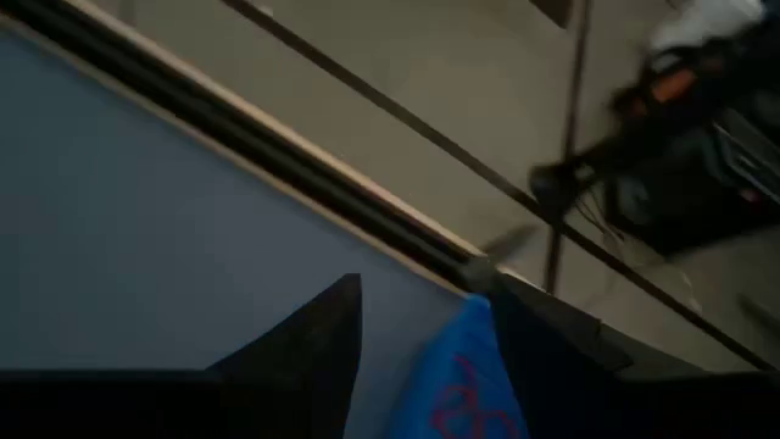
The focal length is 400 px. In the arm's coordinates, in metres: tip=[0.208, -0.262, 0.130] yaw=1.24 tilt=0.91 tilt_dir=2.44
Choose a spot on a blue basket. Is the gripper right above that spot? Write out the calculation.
Blue basket: at (461, 376)
Where the gripper would land: (305, 357)
Error right in the image ≈ 0.103 m
Error up in the image ≈ -0.005 m
Image right, in the arm's axes = (cos(yaw), sin(yaw)) = (cos(1.24), sin(1.24)) = (0.325, 0.946)
Image up, in the arm's axes = (-sin(yaw), cos(yaw)) = (-0.946, 0.325)
Move = error right × image right + error up × image up = 0.103 × (0.325, 0.946) + (-0.005) × (-0.946, 0.325) = (0.038, 0.096) m
Target = tip + move = (0.208, -0.262) + (0.038, 0.096) = (0.246, -0.166) m
Length of the move = √(0.038² + 0.096²) = 0.103 m
Lined up (within 0.02 m)? 0.103 ≥ 0.02, so no
